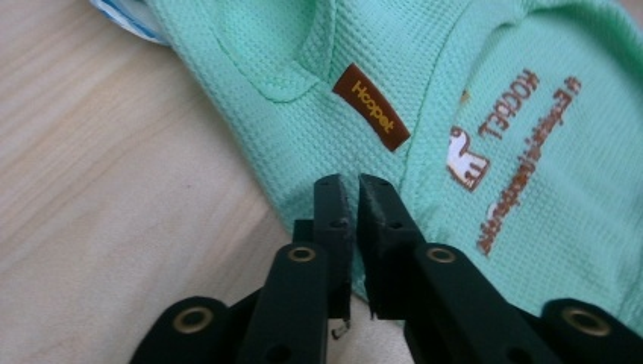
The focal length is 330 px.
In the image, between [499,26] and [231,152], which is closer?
[231,152]

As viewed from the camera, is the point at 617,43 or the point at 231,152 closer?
the point at 231,152

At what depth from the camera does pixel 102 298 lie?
9.7cm

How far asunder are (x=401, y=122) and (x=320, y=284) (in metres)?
0.06

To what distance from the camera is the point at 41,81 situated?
0.12 meters

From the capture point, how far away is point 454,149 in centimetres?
10.5

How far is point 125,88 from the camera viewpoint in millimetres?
119

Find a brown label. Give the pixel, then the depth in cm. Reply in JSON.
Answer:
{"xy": [372, 106], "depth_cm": 10.0}

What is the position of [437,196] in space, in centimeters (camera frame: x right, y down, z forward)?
(3.5, 0.4, 9.8)

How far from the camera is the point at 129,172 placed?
0.11 metres

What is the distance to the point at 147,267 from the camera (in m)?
0.10

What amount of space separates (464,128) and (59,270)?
5.29 inches

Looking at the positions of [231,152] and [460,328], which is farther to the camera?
[231,152]

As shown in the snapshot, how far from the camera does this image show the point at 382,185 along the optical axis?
91mm

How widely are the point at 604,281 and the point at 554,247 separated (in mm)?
18

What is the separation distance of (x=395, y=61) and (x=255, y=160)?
5.3 centimetres

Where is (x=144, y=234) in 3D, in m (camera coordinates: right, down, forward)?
(-0.056, 0.017, 0.104)

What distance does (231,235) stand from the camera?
0.354 feet
